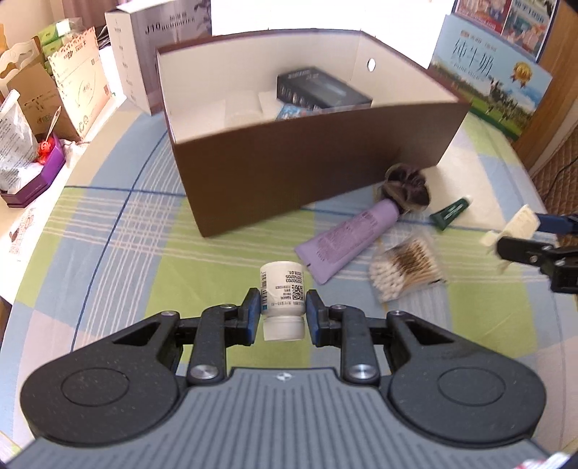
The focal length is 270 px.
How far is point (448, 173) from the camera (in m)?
0.339
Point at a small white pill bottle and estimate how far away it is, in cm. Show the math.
Pixel: (282, 288)
Endpoints: (281, 260), (284, 341)
Size in pixels = √((284 − 281)² + (341 − 260)²) = 81 px
Physical size ≈ 4.6 cm
Depth = focal length × physical size ÷ size in pixels = 270 × 4.6 ÷ 81 = 15.3 cm
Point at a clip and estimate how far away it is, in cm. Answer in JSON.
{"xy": [513, 225], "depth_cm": 15.6}
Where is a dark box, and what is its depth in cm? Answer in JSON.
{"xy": [321, 90], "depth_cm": 34.2}
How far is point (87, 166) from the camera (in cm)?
30.3
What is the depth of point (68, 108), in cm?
69.1
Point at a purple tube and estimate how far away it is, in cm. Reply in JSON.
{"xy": [346, 238], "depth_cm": 25.2}
